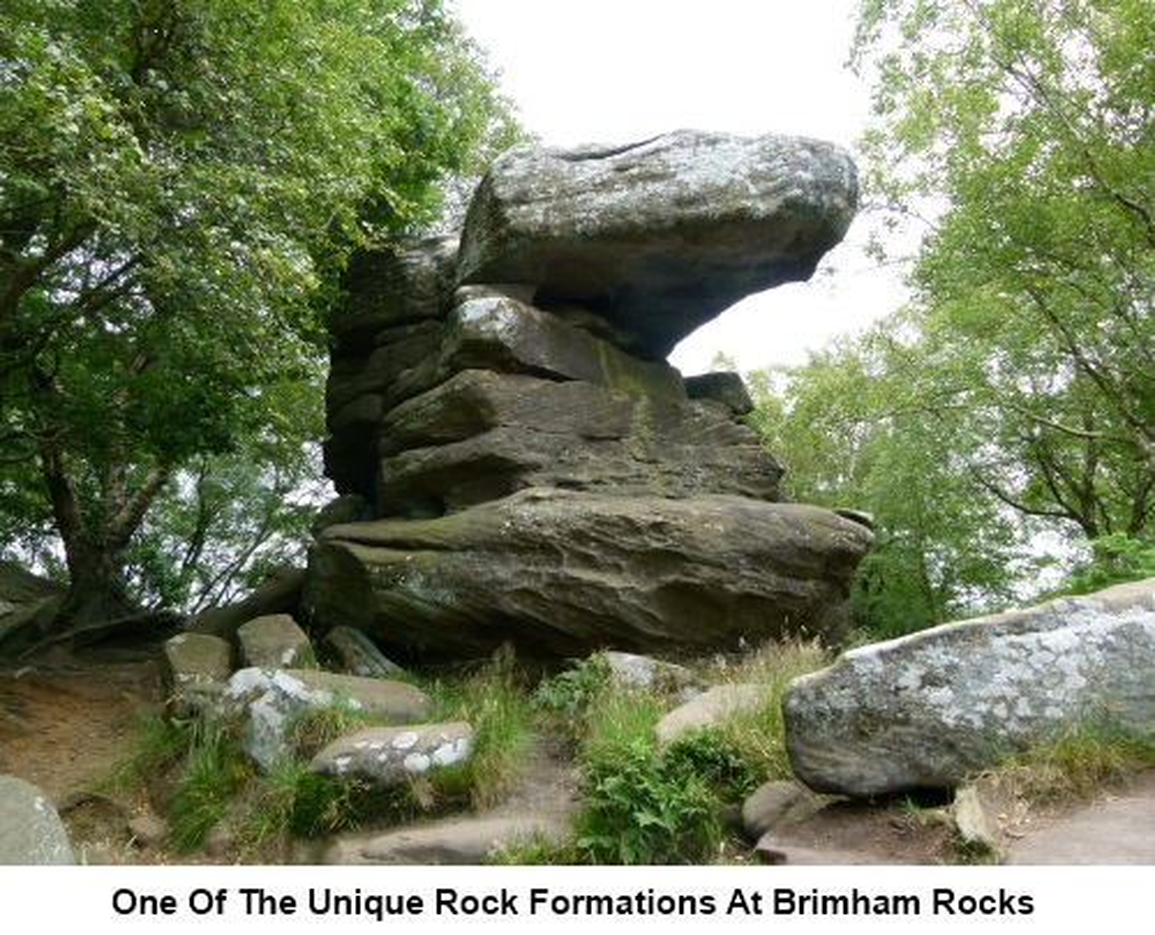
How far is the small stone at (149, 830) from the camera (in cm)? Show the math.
Endpoints: (128, 829), (167, 829)
Actual size: about 29.9 cm
Size in pixels = 167 - 128 = 39 px
Focal length: about 930 px
Distance = focal length * actual size / size in pixels = 930 * 29.9 / 39 = 713.0 cm
